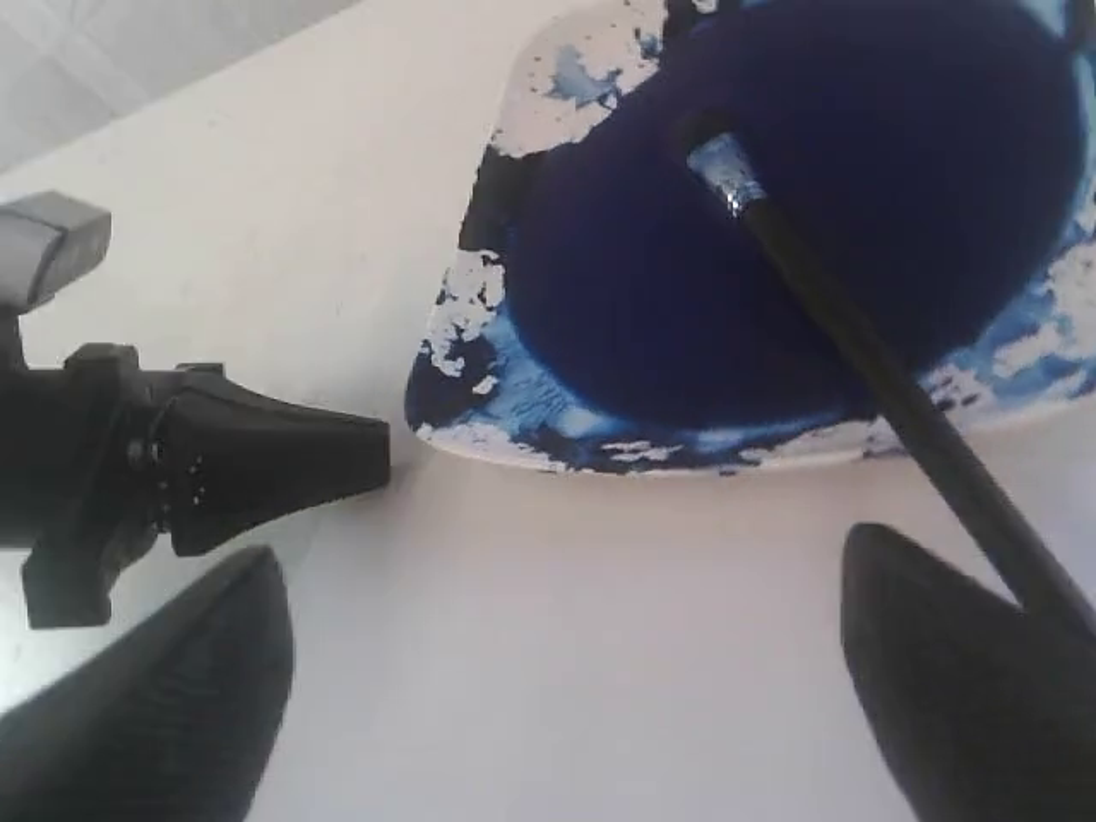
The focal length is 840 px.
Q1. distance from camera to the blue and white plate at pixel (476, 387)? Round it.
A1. 31 cm.

